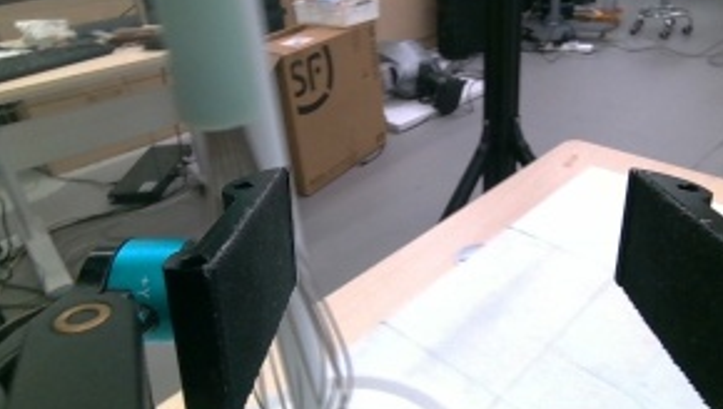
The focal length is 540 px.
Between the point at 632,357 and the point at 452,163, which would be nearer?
the point at 632,357

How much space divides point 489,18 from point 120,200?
4.982 ft

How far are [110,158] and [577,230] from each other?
7.690 feet

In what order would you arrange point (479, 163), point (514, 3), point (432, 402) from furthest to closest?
1. point (479, 163)
2. point (514, 3)
3. point (432, 402)

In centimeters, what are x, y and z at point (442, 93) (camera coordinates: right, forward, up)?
(38.6, 251.6, 52.5)

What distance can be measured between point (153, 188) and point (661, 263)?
7.238 ft

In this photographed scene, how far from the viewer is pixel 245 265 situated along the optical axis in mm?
84

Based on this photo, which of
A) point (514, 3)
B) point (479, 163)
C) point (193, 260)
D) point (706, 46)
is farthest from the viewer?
point (706, 46)

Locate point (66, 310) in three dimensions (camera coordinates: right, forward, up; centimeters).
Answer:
(-3.7, 7.2, -1.3)

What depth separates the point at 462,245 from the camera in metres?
0.623

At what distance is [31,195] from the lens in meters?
2.247

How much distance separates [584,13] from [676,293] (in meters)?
4.251

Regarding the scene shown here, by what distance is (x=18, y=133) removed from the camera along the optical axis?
5.523 feet

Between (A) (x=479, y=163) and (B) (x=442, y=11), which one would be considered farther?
(B) (x=442, y=11)

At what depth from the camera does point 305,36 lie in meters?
1.941

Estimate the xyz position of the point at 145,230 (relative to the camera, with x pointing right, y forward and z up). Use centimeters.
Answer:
(-73.4, 192.9, -8.7)

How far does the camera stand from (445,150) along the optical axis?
2.256 meters

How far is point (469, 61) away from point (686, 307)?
11.108 feet

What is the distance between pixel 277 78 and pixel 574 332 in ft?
4.858

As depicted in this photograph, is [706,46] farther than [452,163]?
Yes

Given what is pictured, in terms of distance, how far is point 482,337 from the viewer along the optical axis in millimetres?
474

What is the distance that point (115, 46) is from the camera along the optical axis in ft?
4.997

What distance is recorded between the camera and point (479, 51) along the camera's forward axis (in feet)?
10.858
